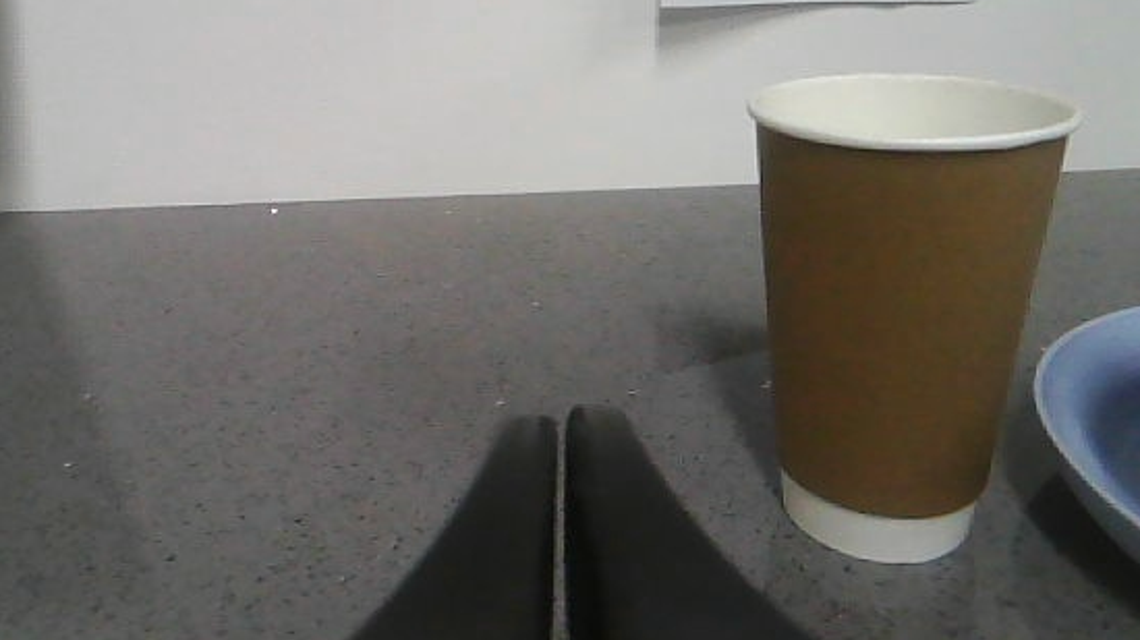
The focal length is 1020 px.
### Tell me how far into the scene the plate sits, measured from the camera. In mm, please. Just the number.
310

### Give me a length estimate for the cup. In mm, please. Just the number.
143

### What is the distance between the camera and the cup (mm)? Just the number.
257

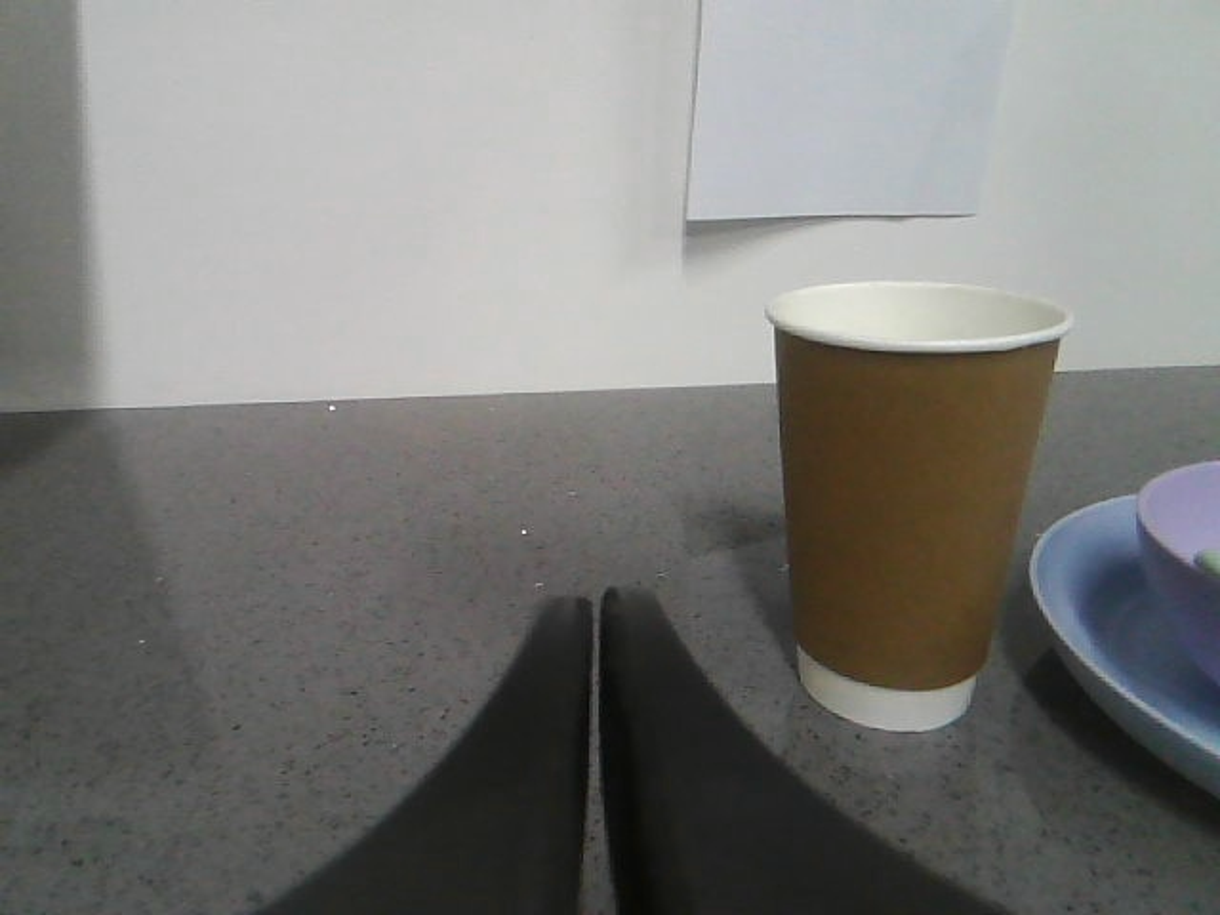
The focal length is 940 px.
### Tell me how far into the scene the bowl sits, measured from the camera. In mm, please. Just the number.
318

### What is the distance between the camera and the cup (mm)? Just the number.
257

